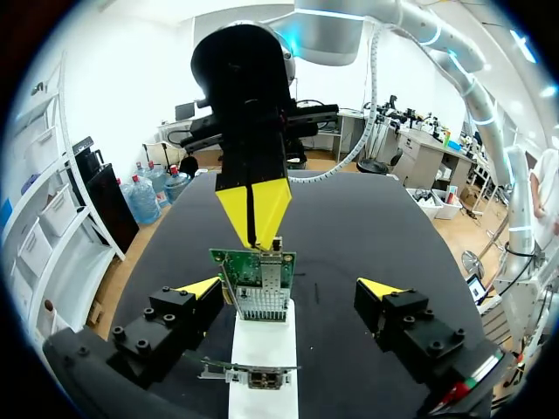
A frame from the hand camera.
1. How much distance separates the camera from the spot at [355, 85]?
83 inches
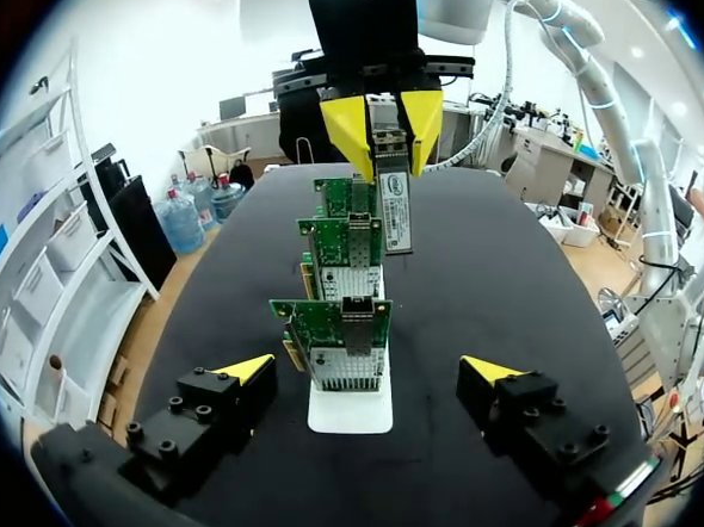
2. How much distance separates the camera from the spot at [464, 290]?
13 inches
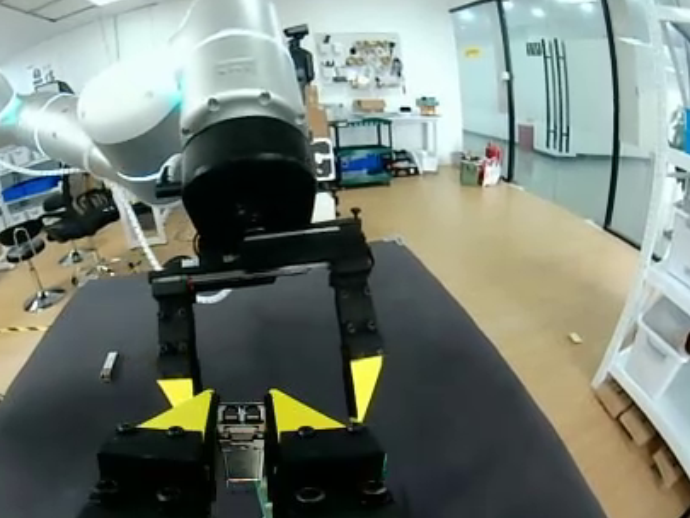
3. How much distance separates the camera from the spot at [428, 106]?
167 inches
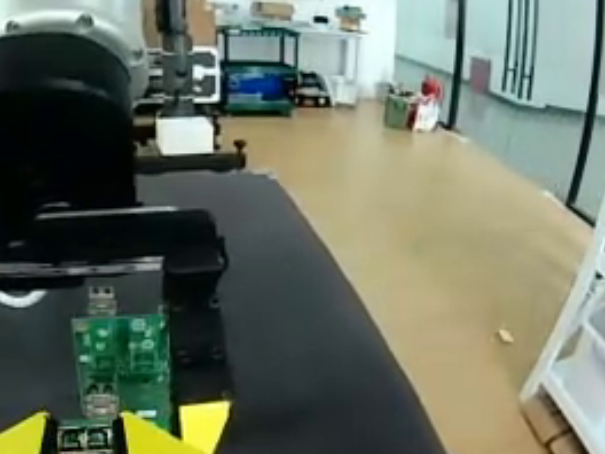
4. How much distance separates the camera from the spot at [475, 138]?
164 inches
